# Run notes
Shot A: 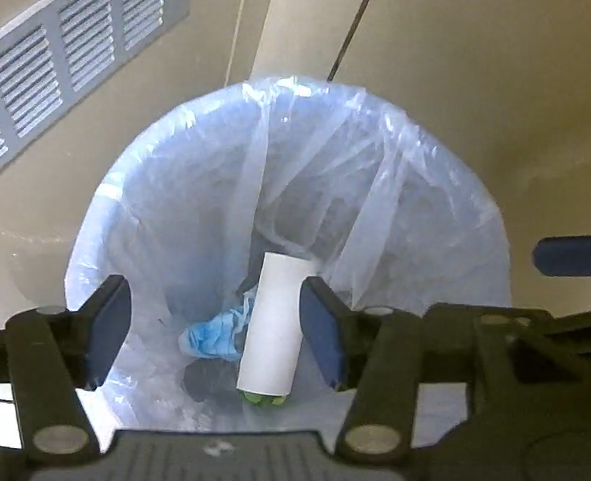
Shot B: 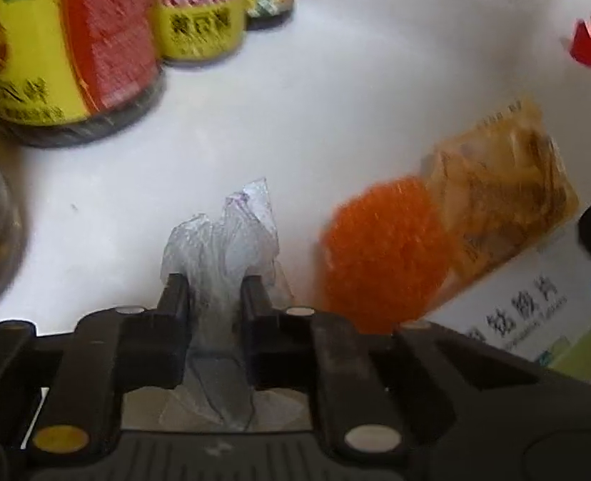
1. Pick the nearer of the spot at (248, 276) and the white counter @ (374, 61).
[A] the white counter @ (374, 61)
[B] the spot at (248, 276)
B
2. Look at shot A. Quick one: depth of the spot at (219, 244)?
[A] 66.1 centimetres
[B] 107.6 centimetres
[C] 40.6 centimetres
C
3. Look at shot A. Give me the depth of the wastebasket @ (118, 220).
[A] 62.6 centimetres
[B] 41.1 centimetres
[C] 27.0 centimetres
C
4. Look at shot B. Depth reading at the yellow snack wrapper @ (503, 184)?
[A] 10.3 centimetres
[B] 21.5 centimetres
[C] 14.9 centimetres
B
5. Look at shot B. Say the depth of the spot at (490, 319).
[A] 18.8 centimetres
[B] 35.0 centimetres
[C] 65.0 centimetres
A
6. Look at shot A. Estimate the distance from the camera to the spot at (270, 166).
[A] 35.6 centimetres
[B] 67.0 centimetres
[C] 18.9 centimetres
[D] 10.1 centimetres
A
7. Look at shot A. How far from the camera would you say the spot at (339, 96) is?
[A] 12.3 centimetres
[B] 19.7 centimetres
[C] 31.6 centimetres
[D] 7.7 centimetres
C
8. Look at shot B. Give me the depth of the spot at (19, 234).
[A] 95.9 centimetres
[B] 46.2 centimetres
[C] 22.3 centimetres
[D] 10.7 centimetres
C
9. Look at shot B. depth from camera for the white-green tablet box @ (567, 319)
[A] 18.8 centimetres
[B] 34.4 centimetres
A
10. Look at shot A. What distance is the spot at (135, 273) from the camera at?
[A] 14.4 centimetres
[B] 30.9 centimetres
B
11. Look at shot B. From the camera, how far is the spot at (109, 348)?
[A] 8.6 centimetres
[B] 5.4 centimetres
A
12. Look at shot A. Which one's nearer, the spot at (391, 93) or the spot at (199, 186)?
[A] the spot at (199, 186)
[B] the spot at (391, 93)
A
